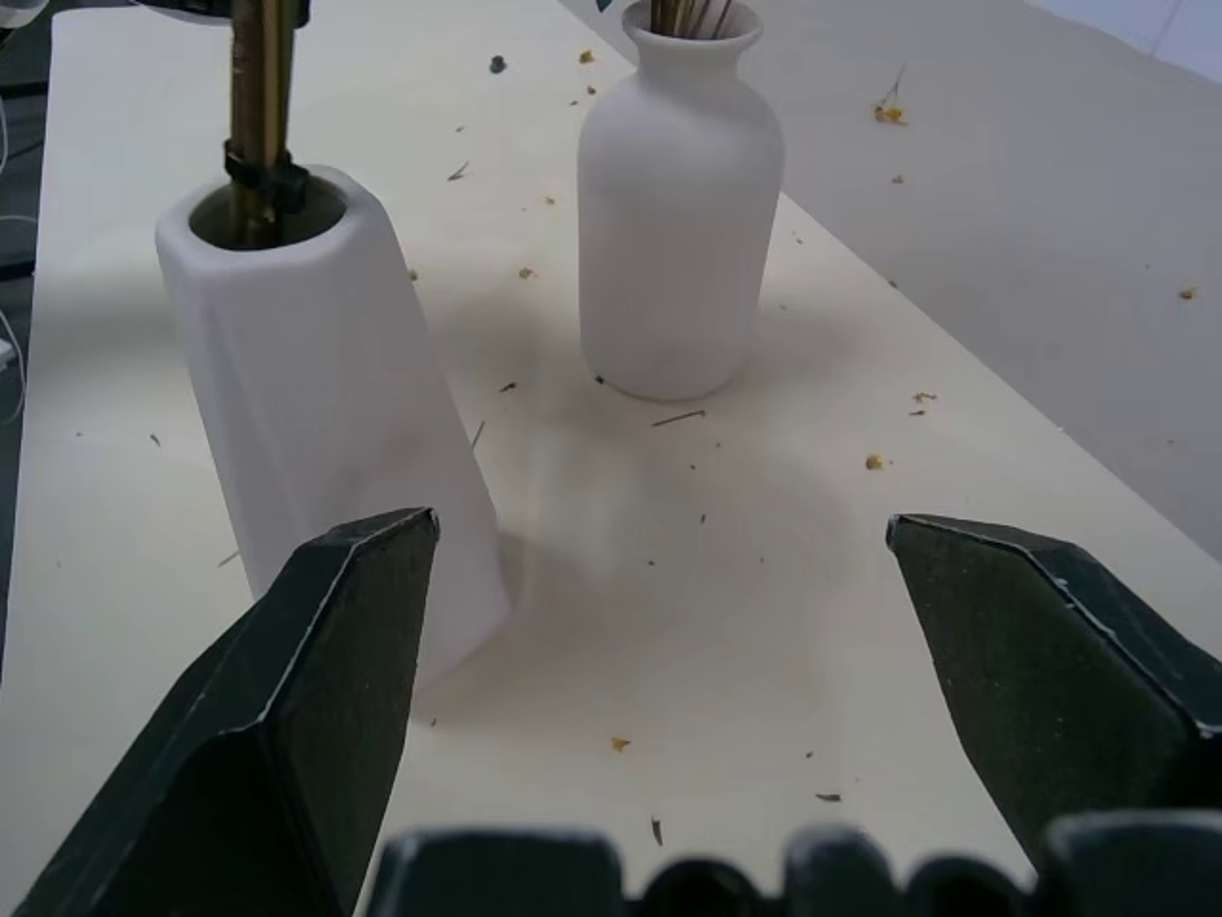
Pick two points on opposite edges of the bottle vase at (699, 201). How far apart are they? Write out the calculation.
Physical size ≈ 7.4 cm
Opposite edges: (577, 201), (778, 201)
Apparent size = 778 - 577 = 201 px
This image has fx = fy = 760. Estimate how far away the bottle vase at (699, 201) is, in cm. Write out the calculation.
Depth = focal length * physical size / apparent size = 760 * 7.4 / 201 = 28.0 cm
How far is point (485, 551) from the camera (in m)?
0.224
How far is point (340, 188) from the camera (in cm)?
16.0
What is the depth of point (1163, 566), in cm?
26.9
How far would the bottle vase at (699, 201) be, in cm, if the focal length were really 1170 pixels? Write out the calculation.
Depth = focal length * physical size / apparent size = 1170 * 7.4 / 201 = 43.1 cm
